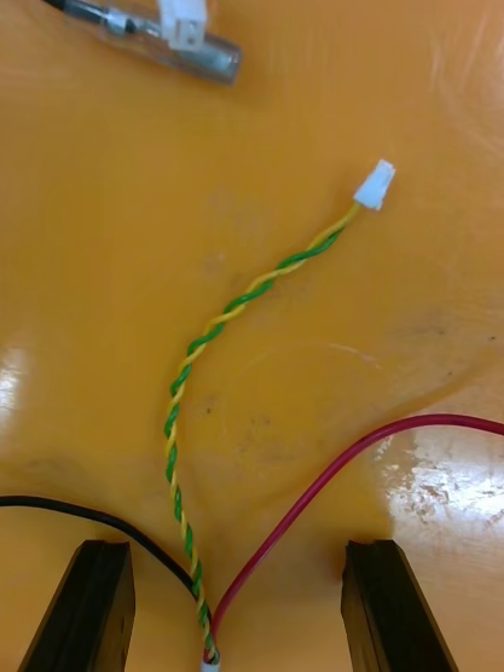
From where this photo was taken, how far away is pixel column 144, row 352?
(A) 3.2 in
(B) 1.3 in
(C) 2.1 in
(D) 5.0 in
A
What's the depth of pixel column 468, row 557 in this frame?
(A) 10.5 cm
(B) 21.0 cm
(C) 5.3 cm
A
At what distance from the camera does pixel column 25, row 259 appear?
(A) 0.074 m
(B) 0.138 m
A
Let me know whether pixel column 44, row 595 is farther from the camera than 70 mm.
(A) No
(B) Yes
B
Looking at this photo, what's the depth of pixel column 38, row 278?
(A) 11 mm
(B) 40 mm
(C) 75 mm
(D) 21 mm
C
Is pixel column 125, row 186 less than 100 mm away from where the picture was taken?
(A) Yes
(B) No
A
